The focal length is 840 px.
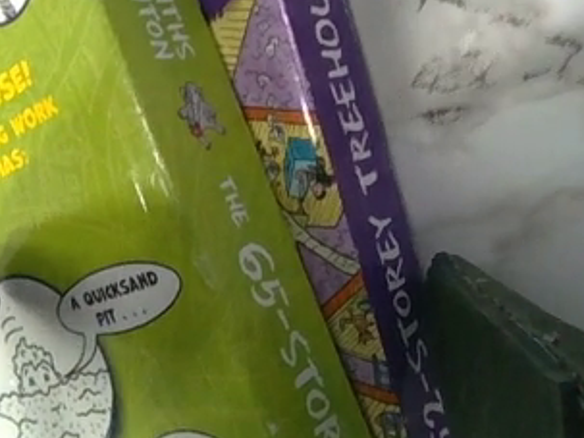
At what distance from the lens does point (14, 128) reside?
0.139 meters

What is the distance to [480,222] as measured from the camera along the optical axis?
148 millimetres

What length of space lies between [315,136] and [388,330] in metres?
0.034

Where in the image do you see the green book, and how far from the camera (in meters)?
(31, 141), 0.138 meters

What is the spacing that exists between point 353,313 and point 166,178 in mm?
39

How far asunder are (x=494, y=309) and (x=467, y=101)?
4.2 cm

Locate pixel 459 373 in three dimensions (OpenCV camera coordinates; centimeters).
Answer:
(2.5, 2.3, 13.0)

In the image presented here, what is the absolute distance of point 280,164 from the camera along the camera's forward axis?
14.0 centimetres

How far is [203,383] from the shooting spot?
0.133m

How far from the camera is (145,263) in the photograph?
13.2 centimetres

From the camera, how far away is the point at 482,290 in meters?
0.124

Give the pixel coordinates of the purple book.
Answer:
(301, 83)

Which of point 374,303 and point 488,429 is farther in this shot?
point 374,303

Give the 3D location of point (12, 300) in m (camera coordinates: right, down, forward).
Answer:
(-0.052, 0.015, 0.152)

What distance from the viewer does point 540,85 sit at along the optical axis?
135mm

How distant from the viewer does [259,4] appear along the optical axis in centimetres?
13.6

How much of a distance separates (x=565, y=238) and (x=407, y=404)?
0.038 m

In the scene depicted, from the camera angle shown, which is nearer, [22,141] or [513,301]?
[513,301]
